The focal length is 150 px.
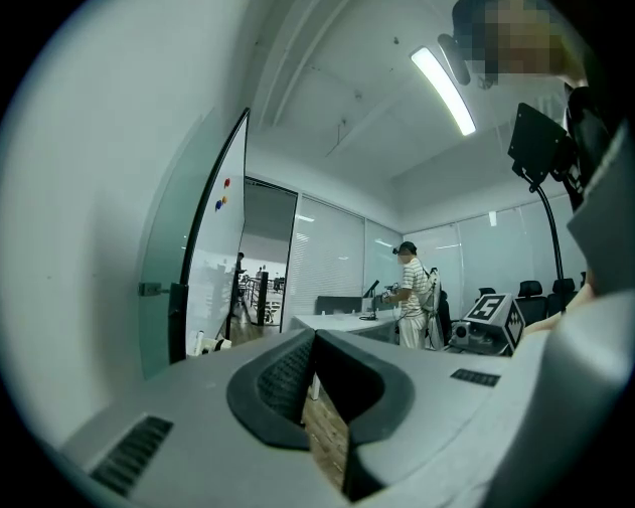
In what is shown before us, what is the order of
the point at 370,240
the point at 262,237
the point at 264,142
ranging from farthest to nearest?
1. the point at 262,237
2. the point at 370,240
3. the point at 264,142

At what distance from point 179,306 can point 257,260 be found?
3164 millimetres

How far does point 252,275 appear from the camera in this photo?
125.98 inches

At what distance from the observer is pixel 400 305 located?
2.58 meters

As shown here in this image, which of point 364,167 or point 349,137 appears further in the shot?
point 364,167

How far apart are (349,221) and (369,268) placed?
79.4 cm

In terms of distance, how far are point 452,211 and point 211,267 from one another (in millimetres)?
3309

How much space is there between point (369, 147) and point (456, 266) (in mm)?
2499

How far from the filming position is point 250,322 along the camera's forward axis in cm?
319.6

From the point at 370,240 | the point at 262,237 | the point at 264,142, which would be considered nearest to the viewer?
the point at 264,142

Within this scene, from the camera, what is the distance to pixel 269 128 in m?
1.70

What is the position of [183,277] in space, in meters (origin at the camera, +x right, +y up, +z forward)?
(-0.272, -0.047, 0.247)

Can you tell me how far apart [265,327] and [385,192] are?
3855 millimetres

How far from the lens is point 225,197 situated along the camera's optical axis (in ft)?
1.47

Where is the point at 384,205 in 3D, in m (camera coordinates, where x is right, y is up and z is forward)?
(1.296, 0.932, 2.706)

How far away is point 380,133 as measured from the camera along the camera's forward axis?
75.66 inches

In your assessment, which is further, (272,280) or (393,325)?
(272,280)

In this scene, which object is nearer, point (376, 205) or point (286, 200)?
point (376, 205)

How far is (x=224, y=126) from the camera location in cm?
119.3

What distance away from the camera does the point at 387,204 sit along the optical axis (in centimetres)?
275.8

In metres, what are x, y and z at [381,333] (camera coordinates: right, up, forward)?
(1.056, -1.306, 2.213)

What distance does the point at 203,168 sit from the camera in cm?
88.6

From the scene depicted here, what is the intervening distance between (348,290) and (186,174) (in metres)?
2.12
